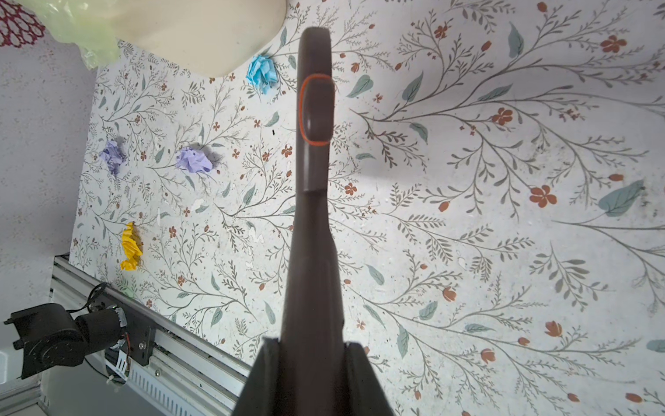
Operator: What's the camera depth reading for the point at [593, 93]?
(a) 25.7 centimeters
(b) 12.2 centimeters
Robot: a
Operator: How far from the camera would you say the point at [204, 257] is?
(a) 44.8 centimeters
(b) 26.6 centimeters
Robot: a
Operator: Check whether the distance from the camera to the point at [50, 391] exceeds 40 centimeters.
(a) Yes
(b) No
Robot: a
Operator: What's the distance from my viewpoint to the point at [269, 132]?
(a) 27.8 centimeters
(b) 85.1 centimeters
(c) 40.3 centimeters
(d) 58.6 centimeters
Robot: c
Operator: What depth does the camera see the point at [497, 306] at?
(a) 28.2 centimeters
(b) 6.5 centimeters
(c) 58.7 centimeters
(d) 13.5 centimeters
Robot: a
Operator: Estimate depth: the point at [453, 258].
(a) 14.0 centimeters
(b) 29.8 centimeters
Robot: b
